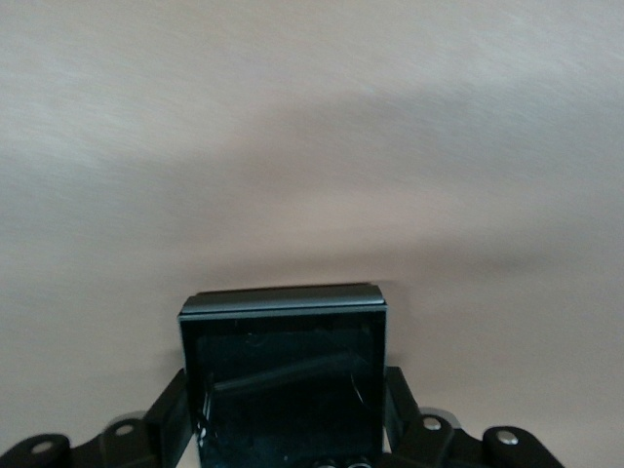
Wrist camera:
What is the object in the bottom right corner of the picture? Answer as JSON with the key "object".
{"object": "part of the gripper, a jointed arm with round metal fasteners"}
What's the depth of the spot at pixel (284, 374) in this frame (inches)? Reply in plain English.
The spot at pixel (284, 374) sits about 5in away.
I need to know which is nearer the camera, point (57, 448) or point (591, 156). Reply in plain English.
point (57, 448)
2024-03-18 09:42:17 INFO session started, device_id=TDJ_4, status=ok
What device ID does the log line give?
The device ID in the log line is TDJ_4.
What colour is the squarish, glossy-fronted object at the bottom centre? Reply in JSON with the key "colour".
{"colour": "black"}
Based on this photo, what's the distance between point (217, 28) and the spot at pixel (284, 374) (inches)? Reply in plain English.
Best guess: 5in.
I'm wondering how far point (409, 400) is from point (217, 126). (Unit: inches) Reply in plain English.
Roughly 4in in a straight line.
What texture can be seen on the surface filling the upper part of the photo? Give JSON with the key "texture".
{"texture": "fine, faint streaks"}
